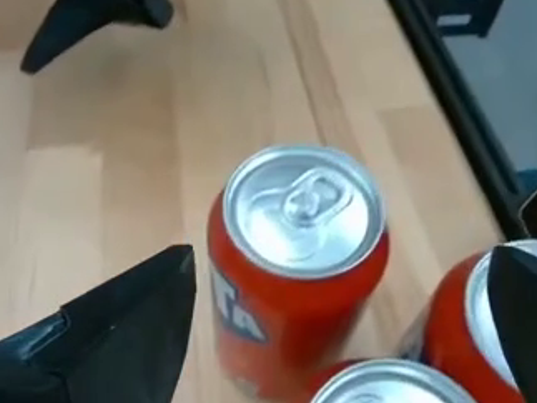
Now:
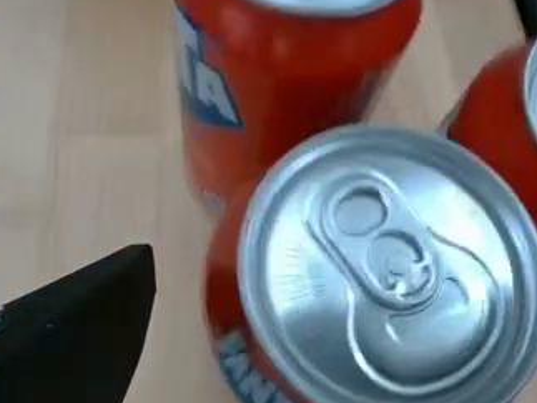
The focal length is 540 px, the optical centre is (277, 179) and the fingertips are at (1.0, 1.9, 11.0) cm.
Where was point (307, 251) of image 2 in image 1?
out of view
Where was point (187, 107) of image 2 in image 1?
[222, 324]
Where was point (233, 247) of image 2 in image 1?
out of view
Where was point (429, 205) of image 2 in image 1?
out of view
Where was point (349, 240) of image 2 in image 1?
out of view
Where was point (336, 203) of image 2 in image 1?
out of view
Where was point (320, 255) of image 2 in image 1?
out of view
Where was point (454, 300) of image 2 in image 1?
out of view
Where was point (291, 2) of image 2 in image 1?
[296, 267]
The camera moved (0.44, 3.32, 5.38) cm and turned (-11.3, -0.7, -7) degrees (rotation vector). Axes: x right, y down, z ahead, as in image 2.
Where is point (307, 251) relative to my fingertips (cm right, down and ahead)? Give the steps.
In image 1: out of view, so can't triangulate
Depth by eye ≈ 9.0 cm
Right of the camera = (x − centre x) × depth / focal length = (307 − 277) × 9.0 / 540 = 0.5 cm
Down from the camera = (y − centre y) × depth / focal length = (251 − 179) × 9.0 / 540 = 1.2 cm
Offset = (right, down, depth) − fingertips = (0.5, 1.2, 9.0) − (1.0, 1.9, 11.0) = (-0.5, -0.7, -2.0) cm
Between the fingers? maybe
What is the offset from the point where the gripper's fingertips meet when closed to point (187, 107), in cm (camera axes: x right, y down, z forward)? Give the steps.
In image 1: (222, 324)
Lens distortion: small
Without the rotation = (222, 324) rotated by (11.3, 0.7, 7) degrees = (220, 207)
Disparity in y = 207 − 107 = 100 px
Pixels from centre = 207 − 179 = 28 px
Depth = (focal length × move down − pixels from centre × move ahead) / disparity = (540 × 3.32 − 28 × 5.38) / 100 = (1792.8 − 150.64) / 100 = 1642.16 / 100 = 16.4 cm
Right of the camera = (x − centre x) × depth / focal length = (187 − 277) × 16.4 / 540 = -2.7 cm
Down from the camera = (y − centre y) × depth / focal length = (107 − 179) × 16.4 / 540 = -2.2 cm
Offset = (right, down, depth) − fingertips = (-2.7, -2.2, 16.4) − (1.0, 1.9, 11.0) = (-3.7, -4.1, 5.4) cm
Between the fingers? no
